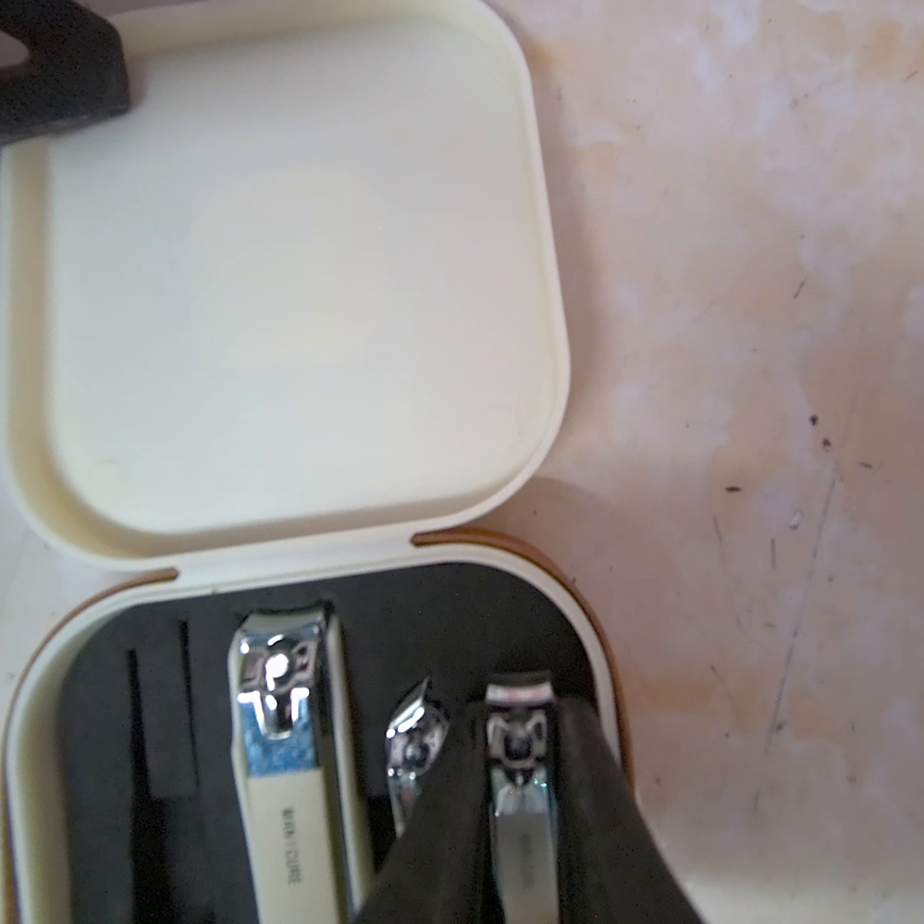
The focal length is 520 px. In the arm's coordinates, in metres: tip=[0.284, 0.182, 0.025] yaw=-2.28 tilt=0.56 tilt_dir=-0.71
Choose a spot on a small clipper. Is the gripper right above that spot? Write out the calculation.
Small clipper: pixel (522, 808)
Spot straight below the gripper: (515, 751)
Offset right in the image ≈ 0.001 m
Offset up in the image ≈ -0.006 m
Image right, in the arm's axes = (cos(yaw), sin(yaw)) = (cos(-2.28), sin(-2.28)) = (-0.651, -0.759)
Image up, in the arm's axes = (-sin(yaw), cos(yaw)) = (0.759, -0.651)
Move = offset right × image right + offset up × image up = 0.001 × (-0.651, -0.759) + (-0.006) × (0.759, -0.651) = (-0.005, 0.003) m
Goal = tip + move = (0.284, 0.182) + (-0.005, 0.003) = (0.279, 0.185) m
Distance to move = √((-0.005)² + 0.003²) = 0.006 m
Lined up (within 0.02 m)? 0.006 < 0.02, so yes
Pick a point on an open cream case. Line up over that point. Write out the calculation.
Open cream case: pixel (291, 266)
Spot straight below the gripper: (515, 751)
Offset right in the image ≈ -0.048 m
Offset up in the image ≈ 0.088 m
Image right, in the arm's axes = (cos(yaw), sin(yaw)) = (cos(-2.28), sin(-2.28)) = (-0.651, -0.759)
Image up, in the arm's axes = (-sin(yaw), cos(yaw)) = (0.759, -0.651)
Move = offset right × image right + offset up × image up = -0.048 × (-0.651, -0.759) + 0.088 × (0.759, -0.651) = (0.098, -0.021) m
Goal = tip + move = (0.284, 0.182) + (0.098, -0.021) = (0.382, 0.161) m
Distance to move = √(0.098² + (-0.021)²) = 0.100 m
Lined up to begin with (within 0.02 m)? 0.100 ≥ 0.02, so no
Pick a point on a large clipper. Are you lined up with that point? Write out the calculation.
Large clipper: pixel (291, 746)
Spot straight below the gripper: (515, 751)
Offset right in the image ≈ -0.041 m
Offset up in the image ≈ 0.000 m
Image right, in the arm's axes = (cos(yaw), sin(yaw)) = (cos(-2.28), sin(-2.28)) = (-0.651, -0.759)
Image up, in the arm's axes = (-sin(yaw), cos(yaw)) = (0.759, -0.651)
Move = offset right × image right + offset up × image up = -0.041 × (-0.651, -0.759) + 0.000 × (0.759, -0.651) = (0.027, 0.031) m
Goal = tip + move = (0.284, 0.182) + (0.027, 0.031) = (0.311, 0.213) m
Distance to move = √(0.027² + 0.031²) = 0.041 m
Lined up (within 0.02 m)? 0.041 ≥ 0.02, so no
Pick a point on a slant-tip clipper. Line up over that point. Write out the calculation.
Slant-tip clipper: pixel (412, 746)
Spot straight below the gripper: (515, 751)
Offset right in the image ≈ -0.020 m
Offset up in the image ≈ -0.001 m
Image right, in the arm's axes = (cos(yaw), sin(yaw)) = (cos(-2.28), sin(-2.28)) = (-0.651, -0.759)
Image up, in the arm's axes = (-sin(yaw), cos(yaw)) = (0.759, -0.651)
Move = offset right × image right + offset up × image up = -0.020 × (-0.651, -0.759) + (-0.001) × (0.759, -0.651) = (0.012, 0.016) m
Goal = tip + move = (0.284, 0.182) + (0.012, 0.016) = (0.296, 0.198) m
Distance to move = √(0.012² + 0.016²) = 0.02000 m
Lined up to begin with (within 0.02 m)? 0.02000 ≥ 0.02, so no
